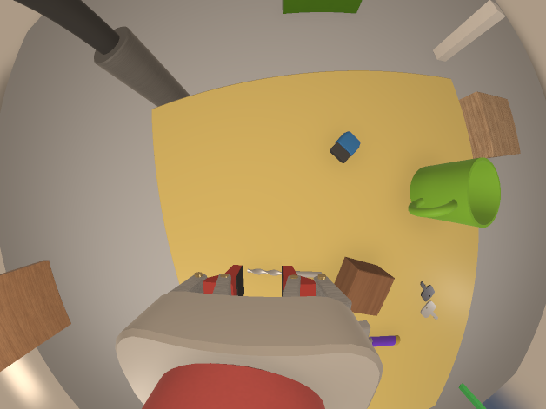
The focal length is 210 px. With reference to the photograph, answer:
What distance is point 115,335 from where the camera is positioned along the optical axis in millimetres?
1234

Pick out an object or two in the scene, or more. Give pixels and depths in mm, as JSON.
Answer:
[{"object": "mug", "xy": [456, 191], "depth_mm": 164}, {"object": "key", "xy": [426, 292], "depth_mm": 260}, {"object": "plug", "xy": [345, 147], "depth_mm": 240}, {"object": "block", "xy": [363, 285], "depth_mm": 211}, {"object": "marker", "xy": [384, 340], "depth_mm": 253}]

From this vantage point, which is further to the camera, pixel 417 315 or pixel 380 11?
pixel 380 11

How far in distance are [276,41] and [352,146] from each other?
1.30 m

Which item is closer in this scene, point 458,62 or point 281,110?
point 281,110

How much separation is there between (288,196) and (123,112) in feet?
4.97

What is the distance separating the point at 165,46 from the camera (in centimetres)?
110.5

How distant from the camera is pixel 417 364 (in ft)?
0.89

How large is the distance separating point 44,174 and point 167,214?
222.8 cm

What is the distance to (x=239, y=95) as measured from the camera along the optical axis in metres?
0.25

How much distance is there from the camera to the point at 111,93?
1.13 m

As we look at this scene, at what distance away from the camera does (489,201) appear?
162 mm

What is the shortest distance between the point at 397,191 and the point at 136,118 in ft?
4.91

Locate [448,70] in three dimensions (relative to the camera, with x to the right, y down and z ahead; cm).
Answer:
(141.4, -108.2, 106.9)

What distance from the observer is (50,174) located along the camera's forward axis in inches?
46.17

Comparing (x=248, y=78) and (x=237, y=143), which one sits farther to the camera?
(x=248, y=78)

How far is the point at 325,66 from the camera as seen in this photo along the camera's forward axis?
1101mm

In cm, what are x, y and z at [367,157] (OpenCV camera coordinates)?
(12.2, -6.1, 25.5)
